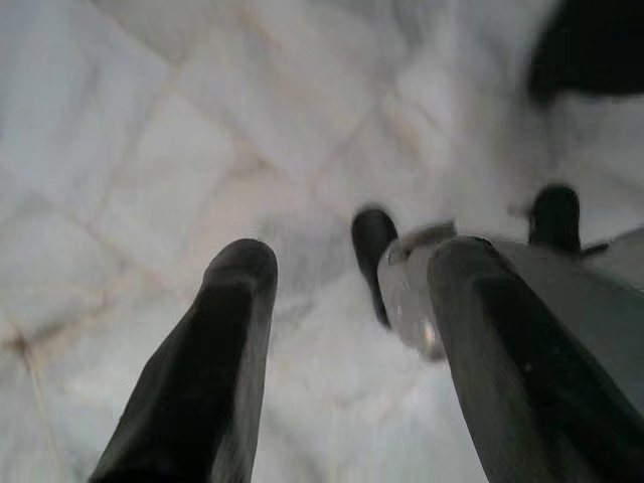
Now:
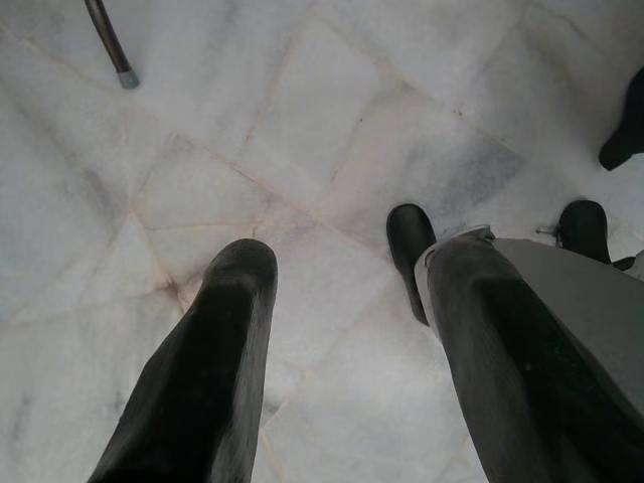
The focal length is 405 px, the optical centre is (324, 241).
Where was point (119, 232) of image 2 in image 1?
out of view
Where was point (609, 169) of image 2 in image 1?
hidden
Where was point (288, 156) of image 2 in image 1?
[142, 223]
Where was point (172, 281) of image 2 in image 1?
[21, 338]
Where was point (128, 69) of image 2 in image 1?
out of view
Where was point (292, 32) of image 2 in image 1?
[151, 101]
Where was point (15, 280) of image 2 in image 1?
out of view
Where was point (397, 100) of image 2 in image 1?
[252, 175]
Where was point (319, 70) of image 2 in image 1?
[176, 141]
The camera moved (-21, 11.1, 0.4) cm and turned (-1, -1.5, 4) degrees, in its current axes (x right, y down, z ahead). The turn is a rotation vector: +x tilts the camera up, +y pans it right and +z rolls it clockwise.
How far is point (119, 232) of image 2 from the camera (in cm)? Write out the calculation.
Same point in image 1: out of view, so can't triangulate
Depth ≈ 64.4 cm
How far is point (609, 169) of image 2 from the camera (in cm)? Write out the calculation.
Same point in image 1: hidden, so can't triangulate
Depth ≈ 60.8 cm
